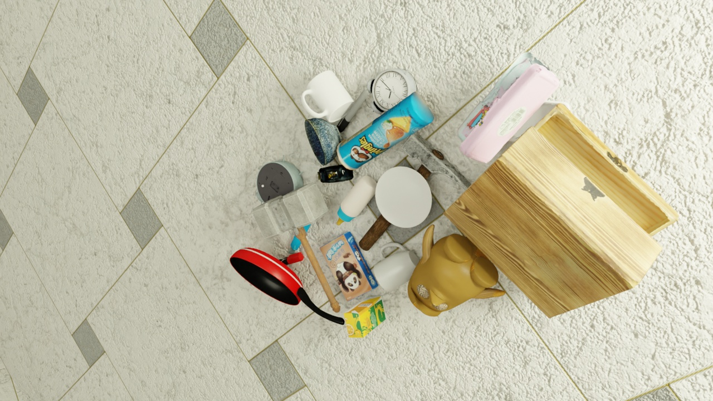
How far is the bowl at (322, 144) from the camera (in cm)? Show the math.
Opposite edges: (313, 118), (330, 162)
True size across the line of sight ≈ 11.1 cm
Size in the image = √((330 - 313)² + (162 - 118)²) = 47 px
Focal length ≈ 510 px
Distance = focal length · true size / size in the image = 510 · 11.1 / 47 = 120.4 cm
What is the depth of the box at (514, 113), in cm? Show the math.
Opposite edges: (543, 65), (466, 156)
True size across the line of sight ≈ 21.7 cm
Size in the image = √((543 - 466)² + (156 - 65)²) = 119 px
Distance = focal length · true size / size in the image = 510 · 21.7 / 119 = 93.0 cm
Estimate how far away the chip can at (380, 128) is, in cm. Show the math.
Opposite edges: (340, 162), (426, 105)
True size across the line of sight ≈ 22.2 cm
Size in the image = √((426 - 340)² + (162 - 105)²) = 103 px
Distance = focal length · true size / size in the image = 510 · 22.2 / 103 = 109.9 cm
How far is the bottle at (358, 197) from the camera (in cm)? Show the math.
Opposite edges: (372, 177), (338, 225)
True size across the line of sight ≈ 13.7 cm
Size in the image = √((372 - 338)² + (225 - 177)²) = 59 px
Distance = focal length · true size / size in the image = 510 · 13.7 / 59 = 118.4 cm
